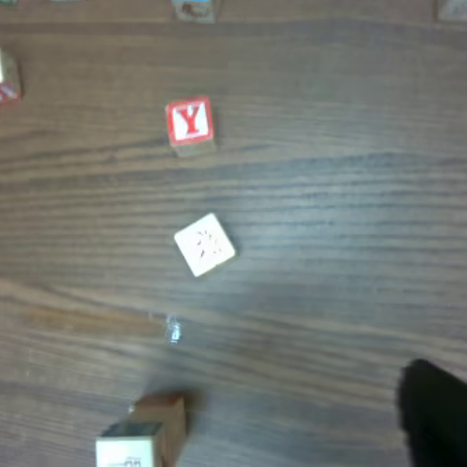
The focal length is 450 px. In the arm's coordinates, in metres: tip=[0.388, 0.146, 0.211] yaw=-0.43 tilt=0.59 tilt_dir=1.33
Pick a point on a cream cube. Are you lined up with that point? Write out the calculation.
Cream cube: at (201, 240)
Going straight down, the gripper lands at: (244, 312)
Offset right in the image ≈ -0.026 m
Offset up in the image ≈ 0.047 m
Image right, in the arm's axes = (cos(yaw), sin(yaw)) = (cos(-0.43), sin(-0.43)) = (0.909, -0.417)
Image up, in the arm's axes = (-sin(yaw), cos(yaw)) = (0.417, 0.909)
Move = offset right * image right + offset up * image up = -0.026 * (0.909, -0.417) + 0.047 * (0.417, 0.909) = (-0.004, 0.054) m
Target = tip + move = (0.388, 0.146) + (-0.004, 0.054) = (0.384, 0.200) m
Distance to move = sqrt((-0.004)^2 + 0.054^2) = 0.054 m
Lined up (within 0.02 m)? 0.054 >= 0.02, so no
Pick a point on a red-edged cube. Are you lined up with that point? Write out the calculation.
Red-edged cube: at (189, 114)
Going straight down, the gripper lands at: (244, 312)
Offset right in the image ≈ -0.035 m
Offset up in the image ≈ 0.132 m
Image right, in the arm's axes = (cos(yaw), sin(yaw)) = (cos(-0.43), sin(-0.43)) = (0.909, -0.417)
Image up, in the arm's axes = (-sin(yaw), cos(yaw)) = (0.417, 0.909)
Move = offset right * image right + offset up * image up = -0.035 * (0.909, -0.417) + 0.132 * (0.417, 0.909) = (0.023, 0.135) m
Target = tip + move = (0.388, 0.146) + (0.023, 0.135) = (0.411, 0.281) m
Distance to move = sqrt(0.023^2 + 0.135^2) = 0.137 m
Lined up (within 0.02 m)? 0.137 >= 0.02, so no
